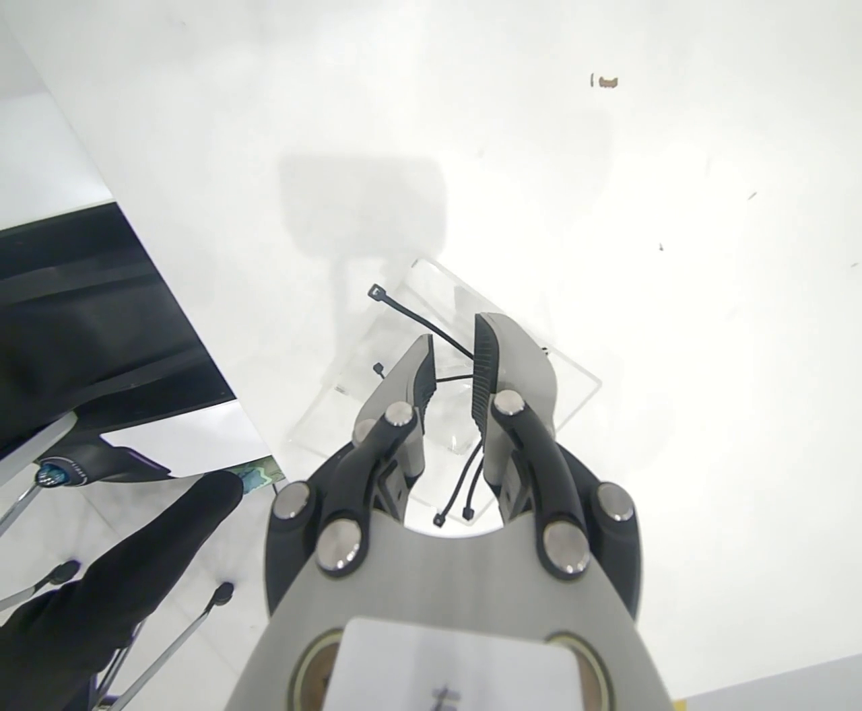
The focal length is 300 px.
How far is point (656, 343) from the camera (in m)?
0.166
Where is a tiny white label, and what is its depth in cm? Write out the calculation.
Location: (387, 665)
Edge pixels: (335, 664), (576, 664)
Size in pixels = 576 - 335 = 241 px
Actual size ≈ 3.5 cm
Depth = focal length · actual size / size in pixels = 300 · 3.5 / 241 = 4.4 cm
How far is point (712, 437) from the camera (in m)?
0.191
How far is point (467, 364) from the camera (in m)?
0.162
